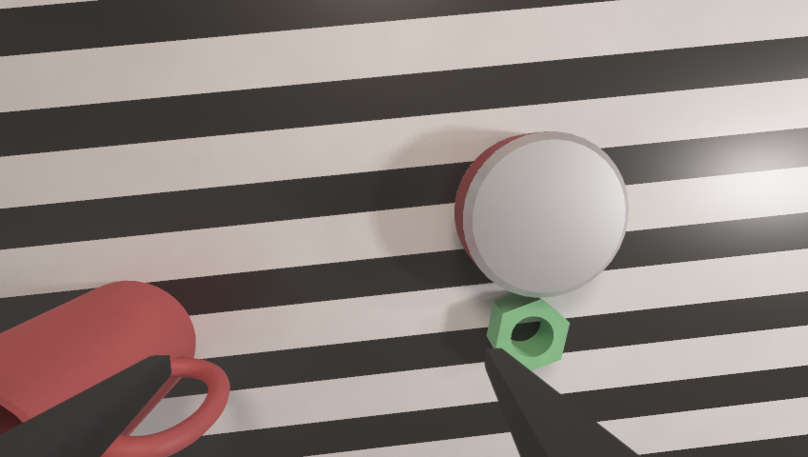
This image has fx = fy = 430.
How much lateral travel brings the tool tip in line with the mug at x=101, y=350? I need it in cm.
10 cm left

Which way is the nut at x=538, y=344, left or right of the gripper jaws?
right

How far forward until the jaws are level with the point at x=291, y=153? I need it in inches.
approx. 5 in

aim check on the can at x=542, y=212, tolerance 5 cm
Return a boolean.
false

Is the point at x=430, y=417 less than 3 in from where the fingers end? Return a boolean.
false

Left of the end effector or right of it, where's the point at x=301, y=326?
left

